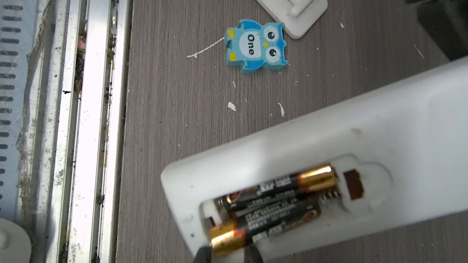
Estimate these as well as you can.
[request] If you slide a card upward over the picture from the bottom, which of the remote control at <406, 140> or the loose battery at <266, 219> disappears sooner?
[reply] the loose battery
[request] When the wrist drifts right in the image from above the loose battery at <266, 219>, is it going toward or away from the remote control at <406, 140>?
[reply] toward
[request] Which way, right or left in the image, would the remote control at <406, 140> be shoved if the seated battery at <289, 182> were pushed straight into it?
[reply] right
